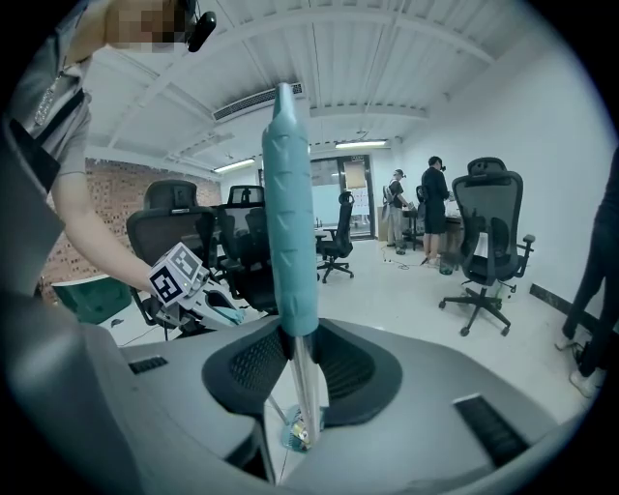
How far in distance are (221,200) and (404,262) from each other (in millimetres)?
5226

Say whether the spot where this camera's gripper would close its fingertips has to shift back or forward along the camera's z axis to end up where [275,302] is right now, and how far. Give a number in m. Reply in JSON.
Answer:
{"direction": "forward", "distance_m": 0.647}

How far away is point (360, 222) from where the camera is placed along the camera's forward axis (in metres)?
4.215

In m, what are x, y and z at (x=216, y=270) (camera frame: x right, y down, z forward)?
(-1.364, 0.385, 2.019)

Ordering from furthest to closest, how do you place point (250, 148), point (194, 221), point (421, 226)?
point (250, 148)
point (421, 226)
point (194, 221)

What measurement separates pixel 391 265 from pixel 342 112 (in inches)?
109.66

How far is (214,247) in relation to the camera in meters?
1.710

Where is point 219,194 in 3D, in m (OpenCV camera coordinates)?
(-2.841, -1.661, 4.270)

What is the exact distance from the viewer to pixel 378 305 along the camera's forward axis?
1228 millimetres

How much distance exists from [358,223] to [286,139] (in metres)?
4.502

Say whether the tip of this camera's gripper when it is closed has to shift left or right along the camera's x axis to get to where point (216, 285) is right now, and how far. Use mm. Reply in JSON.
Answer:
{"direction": "left", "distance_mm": 190}

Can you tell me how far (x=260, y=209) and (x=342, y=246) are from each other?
42.43 inches

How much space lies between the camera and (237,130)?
80.65 inches

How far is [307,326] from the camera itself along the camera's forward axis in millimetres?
84

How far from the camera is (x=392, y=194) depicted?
8.886 feet

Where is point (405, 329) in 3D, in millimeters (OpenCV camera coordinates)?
(753, 632, 878)

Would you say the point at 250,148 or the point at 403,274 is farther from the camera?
the point at 250,148

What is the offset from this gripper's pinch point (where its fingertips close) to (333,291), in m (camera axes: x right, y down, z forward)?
(0.327, 0.481, 1.512)

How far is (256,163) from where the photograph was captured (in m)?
3.982

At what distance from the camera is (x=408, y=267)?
1916mm

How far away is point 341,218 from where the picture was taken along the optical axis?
1.737 metres

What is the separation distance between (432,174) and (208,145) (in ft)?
13.459

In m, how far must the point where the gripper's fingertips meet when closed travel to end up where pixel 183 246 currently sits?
0.260

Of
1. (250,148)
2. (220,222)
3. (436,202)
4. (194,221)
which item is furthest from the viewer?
(250,148)

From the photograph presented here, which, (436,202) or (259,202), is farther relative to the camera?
(436,202)

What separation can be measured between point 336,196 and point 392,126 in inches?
92.84

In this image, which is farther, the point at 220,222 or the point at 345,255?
the point at 345,255
